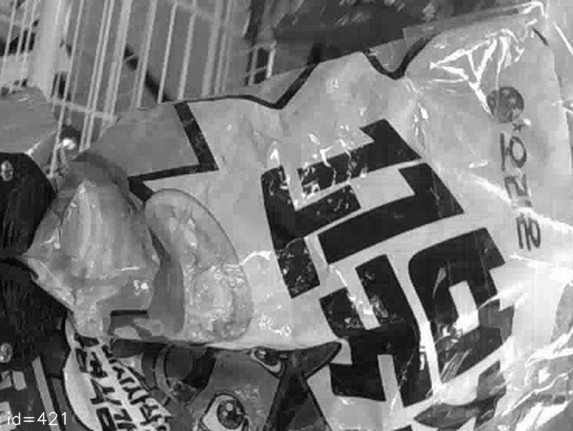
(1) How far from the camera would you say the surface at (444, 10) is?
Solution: 34 centimetres
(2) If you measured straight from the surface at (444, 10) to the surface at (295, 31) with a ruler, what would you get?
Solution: 8 centimetres
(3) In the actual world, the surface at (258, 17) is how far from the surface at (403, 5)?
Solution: 9 centimetres
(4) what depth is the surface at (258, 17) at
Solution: 37 centimetres
